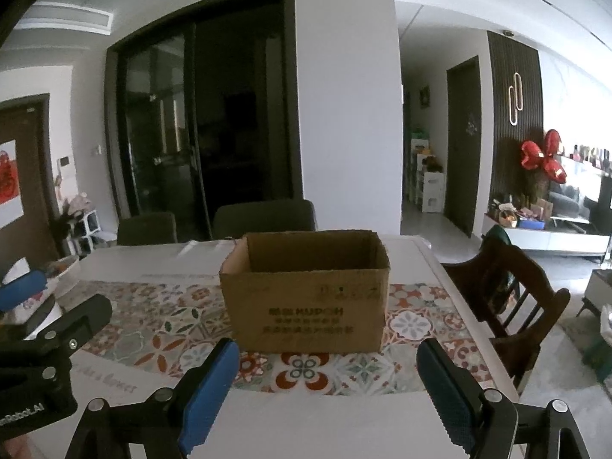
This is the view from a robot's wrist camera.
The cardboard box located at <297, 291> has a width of 228 mm.
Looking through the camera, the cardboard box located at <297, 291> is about 345 mm away.
